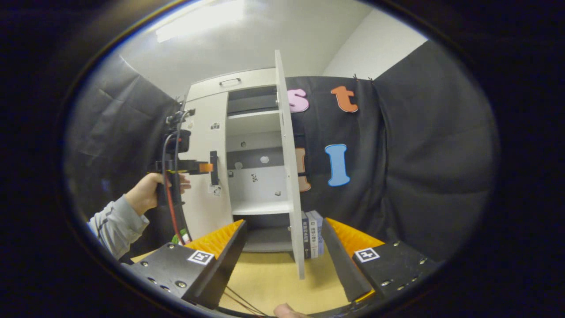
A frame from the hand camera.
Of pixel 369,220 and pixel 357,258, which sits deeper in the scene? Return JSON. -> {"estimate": "pixel 369,220"}
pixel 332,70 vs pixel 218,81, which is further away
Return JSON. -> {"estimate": "pixel 332,70"}
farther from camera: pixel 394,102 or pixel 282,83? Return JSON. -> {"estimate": "pixel 394,102"}
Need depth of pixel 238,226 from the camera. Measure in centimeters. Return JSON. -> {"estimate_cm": 13.6}
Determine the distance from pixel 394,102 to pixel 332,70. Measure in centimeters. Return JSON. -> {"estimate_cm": 136.3}
